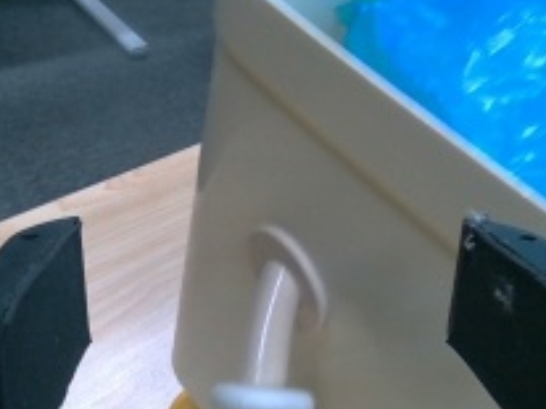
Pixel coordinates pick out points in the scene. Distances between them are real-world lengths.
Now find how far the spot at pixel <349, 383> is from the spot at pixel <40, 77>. roughly 1.56 m
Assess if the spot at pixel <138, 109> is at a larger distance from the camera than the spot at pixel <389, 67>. yes
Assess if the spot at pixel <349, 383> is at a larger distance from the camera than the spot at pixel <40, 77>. no
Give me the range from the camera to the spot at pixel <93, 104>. Its depth is about 1.51 m.
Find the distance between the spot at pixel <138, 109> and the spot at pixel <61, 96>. ~0.21 m
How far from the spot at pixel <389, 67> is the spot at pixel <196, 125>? 1.41 m or so.
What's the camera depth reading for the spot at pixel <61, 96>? About 1.50 m from the camera.
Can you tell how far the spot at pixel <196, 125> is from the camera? The depth is 1.57 m.
